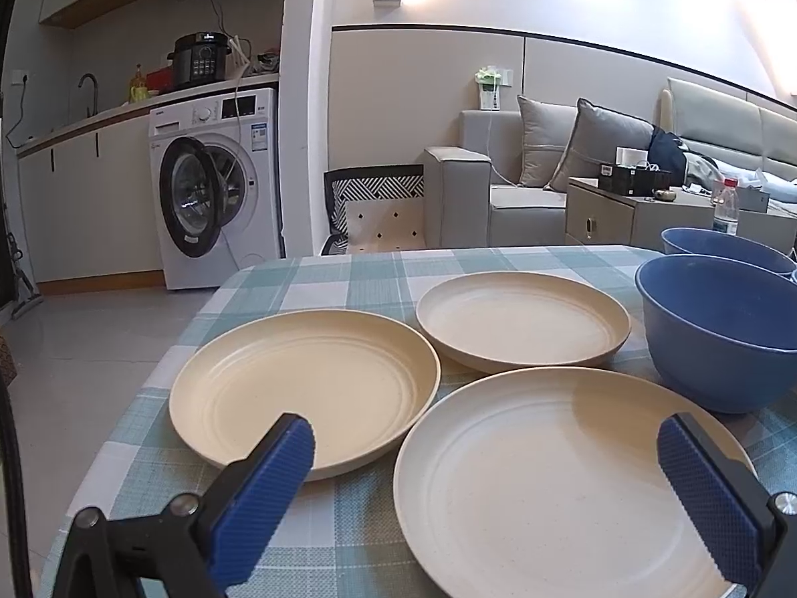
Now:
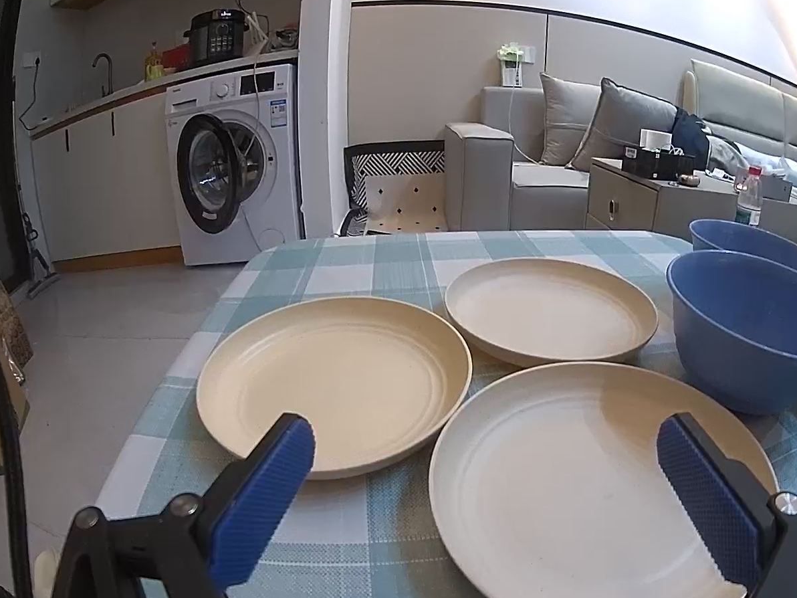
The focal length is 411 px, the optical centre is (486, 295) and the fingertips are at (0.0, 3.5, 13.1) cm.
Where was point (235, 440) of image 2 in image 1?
[208, 446]
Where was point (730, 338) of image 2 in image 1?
[701, 334]
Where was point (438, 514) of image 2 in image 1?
[403, 518]
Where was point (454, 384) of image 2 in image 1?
[423, 391]
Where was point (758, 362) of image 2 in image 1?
[732, 358]
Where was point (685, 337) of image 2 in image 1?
[656, 339]
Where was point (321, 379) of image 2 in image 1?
[294, 388]
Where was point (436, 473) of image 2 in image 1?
[402, 477]
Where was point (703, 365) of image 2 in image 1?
[676, 366]
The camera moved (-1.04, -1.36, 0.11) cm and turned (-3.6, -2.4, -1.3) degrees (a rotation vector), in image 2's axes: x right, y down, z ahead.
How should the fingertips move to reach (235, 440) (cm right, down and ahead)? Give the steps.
Match in image 1: (208, 446)
Lens distortion: too large to triangulate
Depth by eye: about 21.1 cm
Right of the camera: about -15.7 cm
Down from the camera: about 9.1 cm
From the fingertips = (right, down, depth) - fingertips = (-15.7, 9.1, 21.1) - (0.0, 3.5, 13.1) = (-15.7, 5.6, 8.0) cm
Between the fingers? no
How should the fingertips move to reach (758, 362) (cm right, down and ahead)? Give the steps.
Match in image 1: (732, 358)
Lens distortion: too large to triangulate
Depth by eye: about 20.6 cm
Right of the camera: about 16.3 cm
Down from the camera: about 4.0 cm
From the fingertips = (right, down, depth) - fingertips = (16.3, 4.0, 20.6) - (0.0, 3.5, 13.1) = (16.3, 0.5, 7.5) cm
Between the fingers? no
